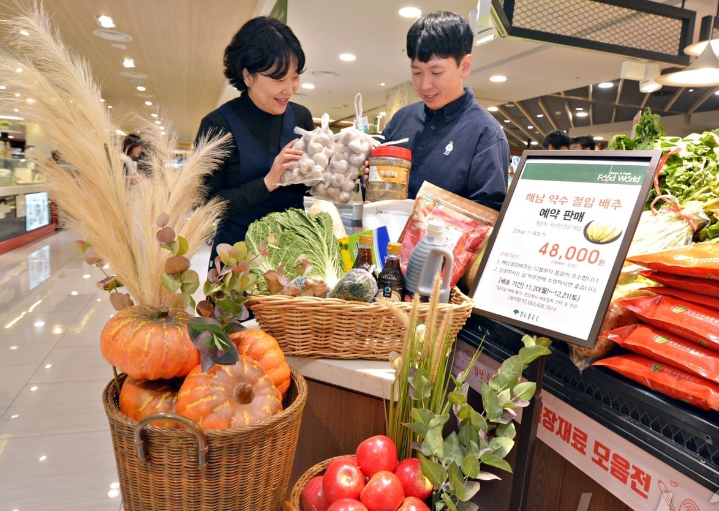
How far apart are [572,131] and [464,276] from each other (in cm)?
1471

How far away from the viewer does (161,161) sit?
3.47 feet

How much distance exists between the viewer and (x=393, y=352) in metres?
1.04

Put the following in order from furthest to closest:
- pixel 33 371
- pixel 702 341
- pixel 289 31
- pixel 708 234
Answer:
pixel 33 371 → pixel 289 31 → pixel 708 234 → pixel 702 341

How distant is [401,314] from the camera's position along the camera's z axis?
924 mm

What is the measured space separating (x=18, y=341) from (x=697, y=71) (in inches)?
197

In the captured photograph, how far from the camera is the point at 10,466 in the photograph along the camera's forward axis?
221cm

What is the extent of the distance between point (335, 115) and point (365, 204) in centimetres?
1242

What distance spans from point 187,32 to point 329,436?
836 cm

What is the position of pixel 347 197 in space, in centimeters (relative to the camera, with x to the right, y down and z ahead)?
(-4, -19, 168)

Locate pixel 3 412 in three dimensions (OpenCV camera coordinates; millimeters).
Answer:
(-1866, 830, 2655)

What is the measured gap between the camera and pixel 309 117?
232cm

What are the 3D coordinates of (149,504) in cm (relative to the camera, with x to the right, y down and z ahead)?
(-38, 45, 89)

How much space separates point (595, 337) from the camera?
876 mm

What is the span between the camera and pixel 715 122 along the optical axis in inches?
414

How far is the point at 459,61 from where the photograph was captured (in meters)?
1.74

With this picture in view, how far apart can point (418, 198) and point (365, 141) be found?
37 cm

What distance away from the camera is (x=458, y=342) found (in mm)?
1384

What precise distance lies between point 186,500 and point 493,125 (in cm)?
150

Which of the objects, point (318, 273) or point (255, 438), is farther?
point (318, 273)

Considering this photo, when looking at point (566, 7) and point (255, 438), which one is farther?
point (566, 7)

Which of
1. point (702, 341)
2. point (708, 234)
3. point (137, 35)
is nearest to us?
point (702, 341)

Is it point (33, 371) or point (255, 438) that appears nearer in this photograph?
point (255, 438)
